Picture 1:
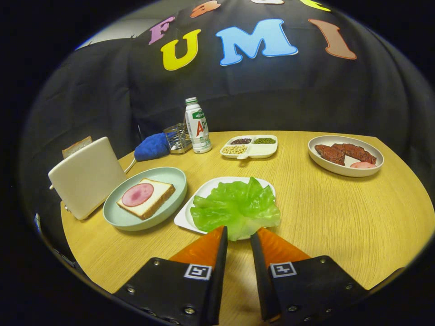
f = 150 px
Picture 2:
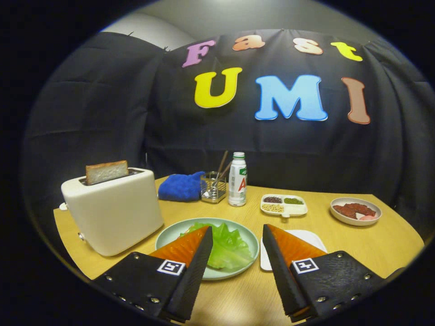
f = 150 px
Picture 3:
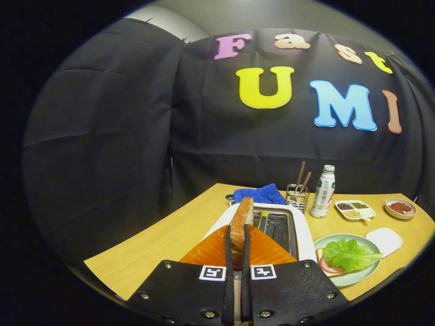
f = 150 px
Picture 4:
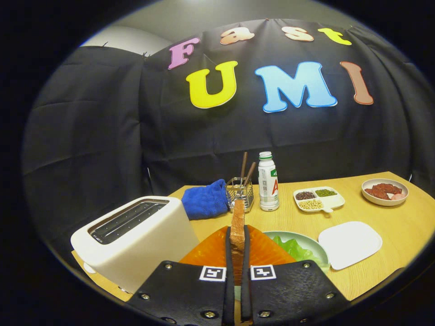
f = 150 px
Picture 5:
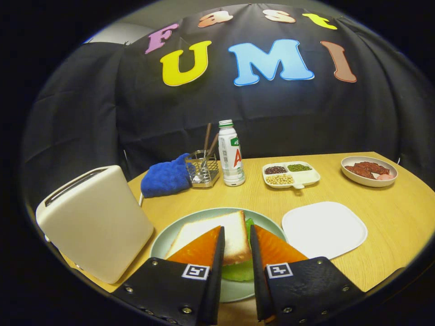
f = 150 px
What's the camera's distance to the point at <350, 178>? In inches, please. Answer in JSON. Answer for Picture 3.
{"estimate_in": 20.3}

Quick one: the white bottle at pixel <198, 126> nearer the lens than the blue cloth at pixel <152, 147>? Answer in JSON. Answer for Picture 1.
{"estimate": true}

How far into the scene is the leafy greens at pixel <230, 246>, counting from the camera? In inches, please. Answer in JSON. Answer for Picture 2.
{"estimate_in": 9.4}

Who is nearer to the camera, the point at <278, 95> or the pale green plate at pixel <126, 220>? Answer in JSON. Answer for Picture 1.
{"estimate": "pale green plate at pixel <126, 220>"}

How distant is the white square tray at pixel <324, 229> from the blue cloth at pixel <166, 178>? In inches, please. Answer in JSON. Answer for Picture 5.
{"estimate_in": 16.9}

